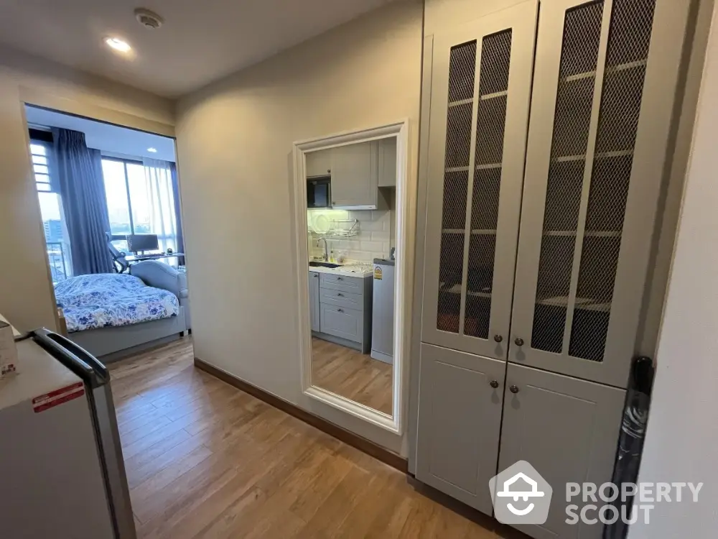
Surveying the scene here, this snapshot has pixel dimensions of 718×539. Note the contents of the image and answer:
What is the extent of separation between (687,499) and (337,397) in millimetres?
1754

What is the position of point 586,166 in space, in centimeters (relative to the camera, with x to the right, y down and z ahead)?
(82, -37, 106)

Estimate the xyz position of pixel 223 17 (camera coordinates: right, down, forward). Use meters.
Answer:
(-0.71, -1.32, 1.55)

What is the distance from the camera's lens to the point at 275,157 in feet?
6.70

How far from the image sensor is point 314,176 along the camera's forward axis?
3.59 metres

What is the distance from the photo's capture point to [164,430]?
2.13 m

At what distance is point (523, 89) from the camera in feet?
3.66

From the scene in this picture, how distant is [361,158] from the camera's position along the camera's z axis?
3.15 m

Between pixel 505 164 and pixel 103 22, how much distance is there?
7.20 ft

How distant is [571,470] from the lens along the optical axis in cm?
118

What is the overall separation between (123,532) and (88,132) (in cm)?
556

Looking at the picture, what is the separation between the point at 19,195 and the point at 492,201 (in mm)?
2822

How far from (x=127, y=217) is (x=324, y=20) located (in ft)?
19.4

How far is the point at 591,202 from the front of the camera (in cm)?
108

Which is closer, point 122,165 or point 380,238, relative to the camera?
point 380,238

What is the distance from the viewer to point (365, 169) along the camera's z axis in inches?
124

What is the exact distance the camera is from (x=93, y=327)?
9.75ft

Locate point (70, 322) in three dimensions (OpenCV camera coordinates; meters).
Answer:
(-2.78, 0.51, 2.85)

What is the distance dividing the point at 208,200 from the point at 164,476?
200cm

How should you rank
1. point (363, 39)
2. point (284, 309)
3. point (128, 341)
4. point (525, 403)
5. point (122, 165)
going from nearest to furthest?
point (525, 403), point (363, 39), point (284, 309), point (128, 341), point (122, 165)

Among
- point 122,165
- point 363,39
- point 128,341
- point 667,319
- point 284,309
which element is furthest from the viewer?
point 122,165

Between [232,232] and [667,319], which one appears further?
[232,232]

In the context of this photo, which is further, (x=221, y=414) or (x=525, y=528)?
(x=221, y=414)
